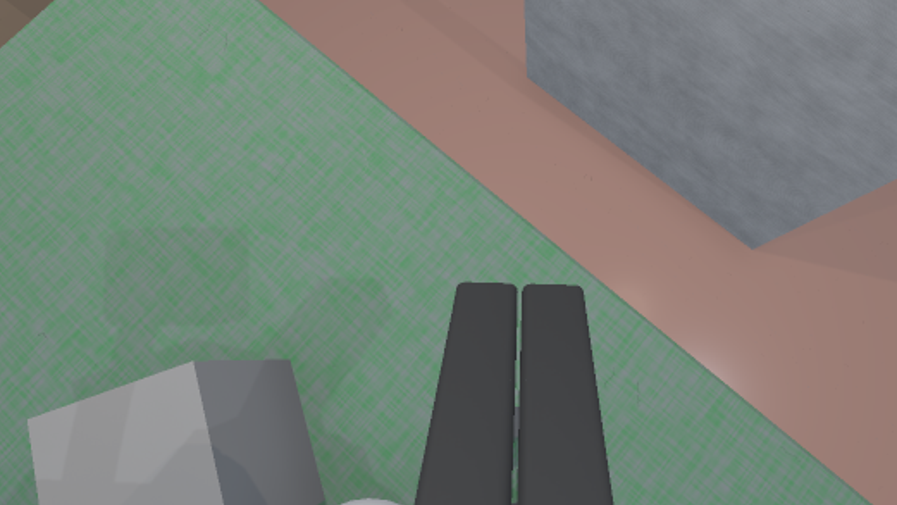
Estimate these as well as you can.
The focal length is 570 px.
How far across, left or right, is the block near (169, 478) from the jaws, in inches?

To line the gripper up with the block near (169, 478), it needs to move 4.7 in left.

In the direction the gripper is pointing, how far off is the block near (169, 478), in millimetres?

Counting only the direction the gripper points, the block near (169, 478) is ahead of the jaw tips by 22 mm.

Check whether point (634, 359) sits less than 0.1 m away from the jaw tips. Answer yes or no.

No

